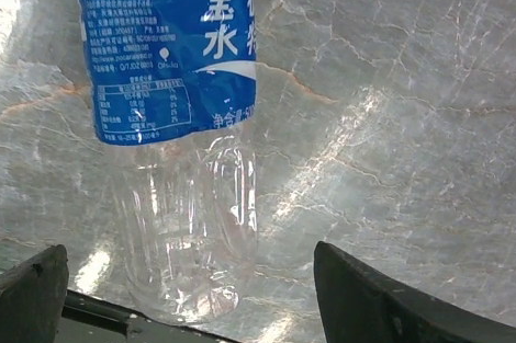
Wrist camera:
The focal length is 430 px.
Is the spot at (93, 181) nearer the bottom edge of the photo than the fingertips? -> No.
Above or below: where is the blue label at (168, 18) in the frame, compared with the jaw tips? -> The blue label at (168, 18) appears above the jaw tips in the frame.
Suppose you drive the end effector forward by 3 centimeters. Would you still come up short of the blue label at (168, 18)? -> yes
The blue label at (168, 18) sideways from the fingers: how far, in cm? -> Probably 0.7 centimeters to the left.
